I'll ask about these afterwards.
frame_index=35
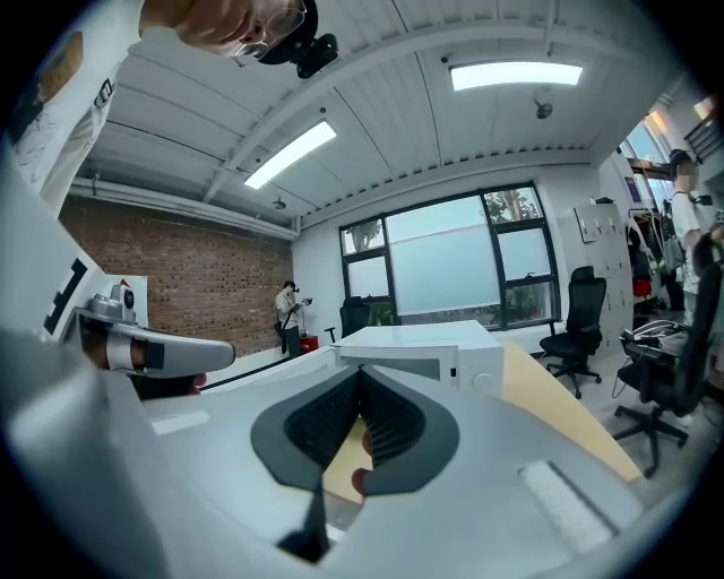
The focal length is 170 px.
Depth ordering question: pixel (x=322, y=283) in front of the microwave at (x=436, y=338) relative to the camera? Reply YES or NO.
NO
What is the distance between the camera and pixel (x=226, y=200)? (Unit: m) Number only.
2.12
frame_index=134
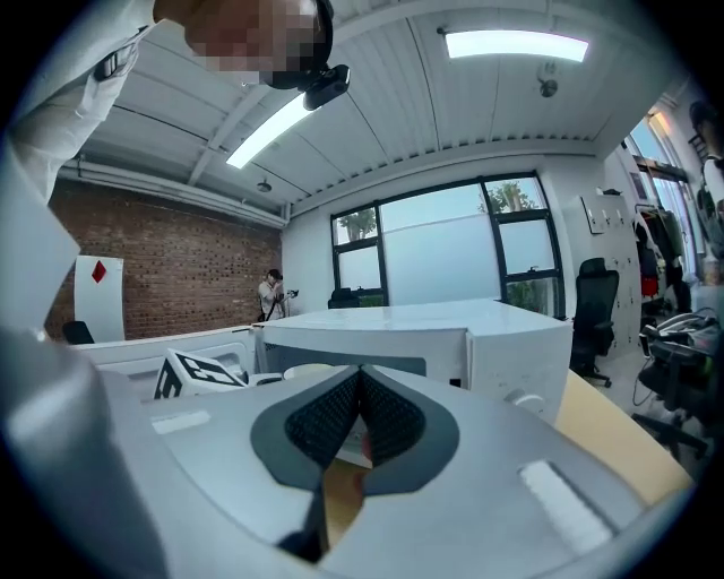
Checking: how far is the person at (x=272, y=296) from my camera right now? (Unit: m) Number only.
2.29
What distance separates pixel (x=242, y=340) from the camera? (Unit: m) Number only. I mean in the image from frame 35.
2.40
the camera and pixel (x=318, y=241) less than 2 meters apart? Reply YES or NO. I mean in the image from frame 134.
NO
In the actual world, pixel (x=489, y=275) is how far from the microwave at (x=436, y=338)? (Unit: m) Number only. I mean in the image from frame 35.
2.35
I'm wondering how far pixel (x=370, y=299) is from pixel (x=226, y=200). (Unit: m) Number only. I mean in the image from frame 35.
2.92
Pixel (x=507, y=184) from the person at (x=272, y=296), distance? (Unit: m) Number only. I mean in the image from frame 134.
3.72
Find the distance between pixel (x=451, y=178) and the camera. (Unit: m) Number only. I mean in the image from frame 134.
2.03
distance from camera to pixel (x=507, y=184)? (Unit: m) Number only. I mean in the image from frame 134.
1.75
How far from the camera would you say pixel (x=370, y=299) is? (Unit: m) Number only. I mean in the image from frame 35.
2.98
